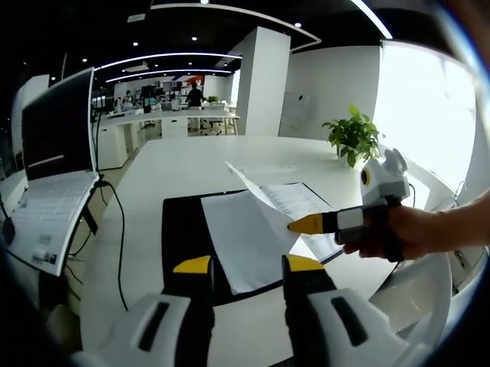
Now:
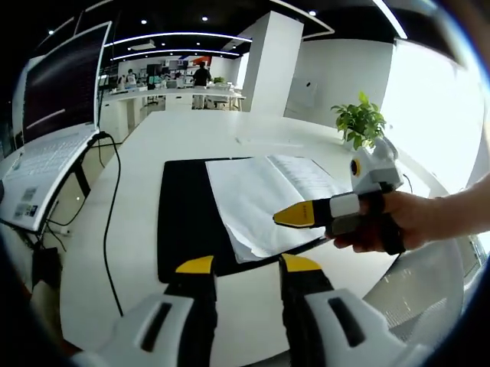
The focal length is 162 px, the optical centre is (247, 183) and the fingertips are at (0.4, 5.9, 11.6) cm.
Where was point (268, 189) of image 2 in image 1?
[261, 223]
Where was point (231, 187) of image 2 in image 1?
[226, 225]
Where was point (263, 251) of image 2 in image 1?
[257, 283]
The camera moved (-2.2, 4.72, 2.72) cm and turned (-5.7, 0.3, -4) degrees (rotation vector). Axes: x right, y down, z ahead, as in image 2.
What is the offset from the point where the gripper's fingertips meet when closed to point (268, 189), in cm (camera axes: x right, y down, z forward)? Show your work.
Same point in image 1: (261, 223)
Lens distortion: too large to triangulate
Depth by eye ≈ 35.7 cm
Right of the camera = (x - centre x) × depth / focal length = (268 - 247) × 35.7 / 162 = 4.6 cm
Down from the camera = (y - centre y) × depth / focal length = (189 - 183) × 35.7 / 162 = 1.3 cm
From the fingertips = (right, down, depth) - fingertips = (4.6, 1.3, 35.7) - (0.4, 5.9, 11.6) = (4.2, -4.6, 24.1) cm
Between the fingers? no
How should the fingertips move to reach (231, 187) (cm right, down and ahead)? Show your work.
Same point in image 1: (226, 225)
Lens distortion: small
Without the rotation = (226, 225) rotated by (5.7, -0.3, 4) degrees = (223, 207)
Parallax in y = 207 - 187 = 20 px
Pixels from centre = 207 - 183 = 24 px
Depth = (focal length × move down - pixels from centre × move ahead) / parallax = (162 × 4.72 - 24 × 2.72) / 20 = (764.64 - 65.28) / 20 = 699.36 / 20 = 35.0 cm
Right of the camera = (x - centre x) × depth / focal length = (231 - 247) × 35.0 / 162 = -3.5 cm
Down from the camera = (y - centre y) × depth / focal length = (187 - 183) × 35.0 / 162 = 0.9 cm
From the fingertips = (right, down, depth) - fingertips = (-3.5, 0.9, 35.0) - (0.4, 5.9, 11.6) = (-3.9, -5.0, 23.4) cm
Between the fingers? no
